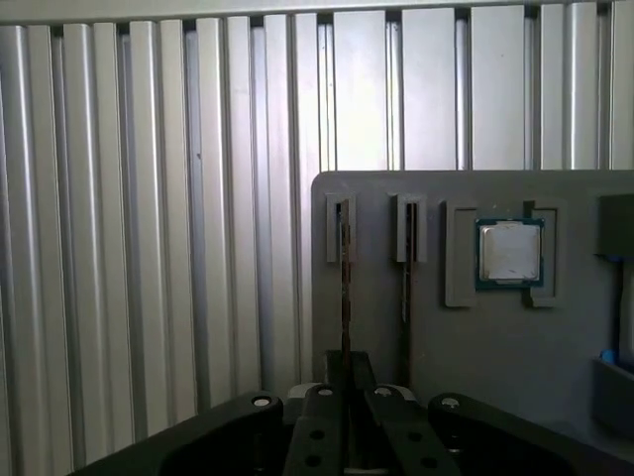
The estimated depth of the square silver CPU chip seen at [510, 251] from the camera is 8.1 inches.
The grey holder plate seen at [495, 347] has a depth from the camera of 8.7 inches.
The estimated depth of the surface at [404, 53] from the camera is 8.7 inches.
